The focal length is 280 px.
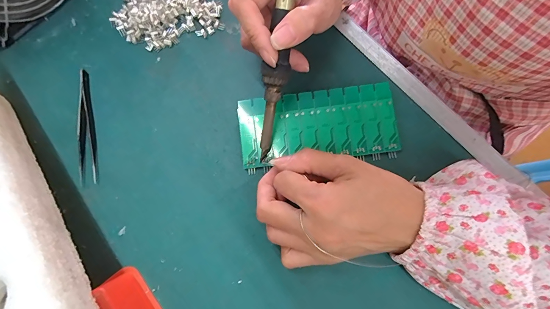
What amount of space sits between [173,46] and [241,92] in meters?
0.091

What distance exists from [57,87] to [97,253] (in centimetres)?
17.7

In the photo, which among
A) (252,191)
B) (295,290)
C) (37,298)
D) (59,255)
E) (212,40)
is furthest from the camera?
(212,40)

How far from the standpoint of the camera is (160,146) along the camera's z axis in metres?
0.269

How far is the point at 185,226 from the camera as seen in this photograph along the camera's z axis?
248mm

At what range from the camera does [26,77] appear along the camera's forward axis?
0.969 ft

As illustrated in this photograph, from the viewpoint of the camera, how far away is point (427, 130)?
10.29 inches

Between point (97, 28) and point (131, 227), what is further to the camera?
point (97, 28)

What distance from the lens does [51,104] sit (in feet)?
0.939

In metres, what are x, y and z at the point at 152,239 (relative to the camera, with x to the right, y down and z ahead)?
(-0.106, 0.074, 0.246)

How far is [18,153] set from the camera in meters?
0.214

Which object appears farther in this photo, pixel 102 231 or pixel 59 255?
pixel 102 231

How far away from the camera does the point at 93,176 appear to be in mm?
261

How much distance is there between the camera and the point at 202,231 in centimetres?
24.6

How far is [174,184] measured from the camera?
26.0cm

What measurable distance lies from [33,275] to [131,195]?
0.107 meters

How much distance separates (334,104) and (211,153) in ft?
0.400

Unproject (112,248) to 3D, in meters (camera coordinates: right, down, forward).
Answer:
(-0.141, 0.082, 0.247)

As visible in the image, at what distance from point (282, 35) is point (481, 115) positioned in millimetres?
293

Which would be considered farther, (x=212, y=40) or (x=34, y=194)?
(x=212, y=40)

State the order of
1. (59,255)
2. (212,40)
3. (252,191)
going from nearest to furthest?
(59,255)
(252,191)
(212,40)

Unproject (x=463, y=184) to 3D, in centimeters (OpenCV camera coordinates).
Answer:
(14.0, 2.2, 21.1)

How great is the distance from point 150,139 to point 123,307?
141 millimetres
